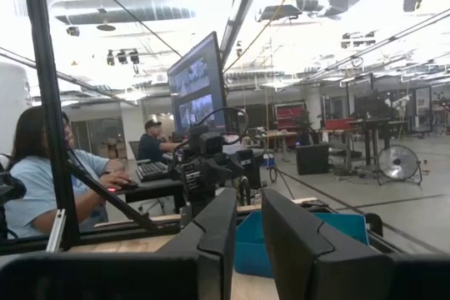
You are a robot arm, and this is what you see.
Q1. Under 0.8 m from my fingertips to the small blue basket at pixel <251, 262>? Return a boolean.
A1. True

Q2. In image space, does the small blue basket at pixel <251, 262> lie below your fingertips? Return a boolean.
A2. True

